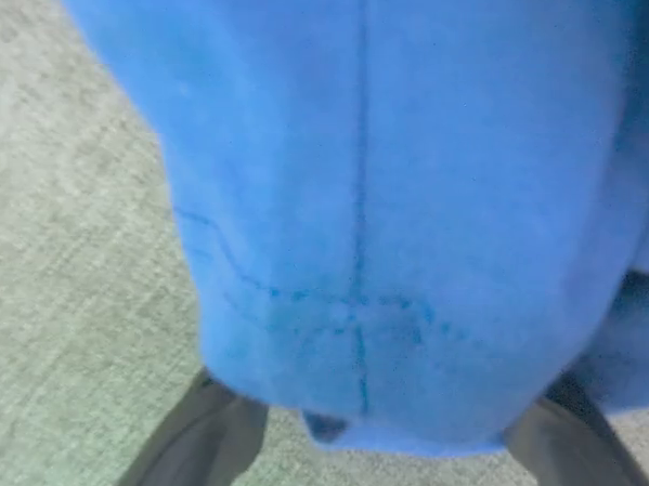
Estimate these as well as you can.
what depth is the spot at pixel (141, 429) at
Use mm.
91 mm.
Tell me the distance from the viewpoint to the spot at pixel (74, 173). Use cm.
8.8 cm, roughly.
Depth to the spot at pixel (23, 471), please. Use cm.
It's 9.4 cm away.
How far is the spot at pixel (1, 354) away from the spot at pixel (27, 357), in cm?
0.4 cm or so.
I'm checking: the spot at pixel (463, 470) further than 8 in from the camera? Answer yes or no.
no
